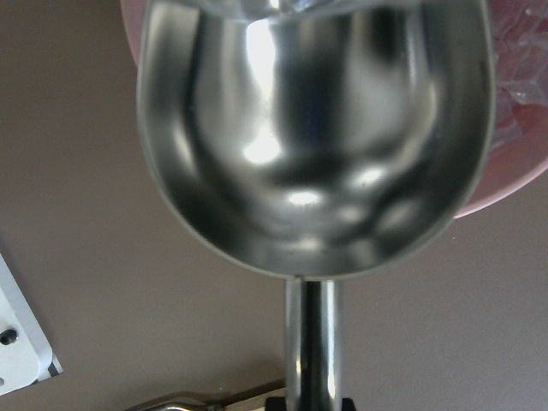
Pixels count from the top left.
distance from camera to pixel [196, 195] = 11.4 centimetres.
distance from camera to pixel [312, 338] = 9.8 centimetres.
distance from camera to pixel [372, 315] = 26.8 centimetres.
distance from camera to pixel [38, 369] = 28.6 centimetres.
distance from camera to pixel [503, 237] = 25.0 centimetres.
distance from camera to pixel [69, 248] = 28.3 centimetres.
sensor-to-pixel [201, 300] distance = 27.9 centimetres.
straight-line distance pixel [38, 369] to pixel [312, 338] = 27.4 centimetres.
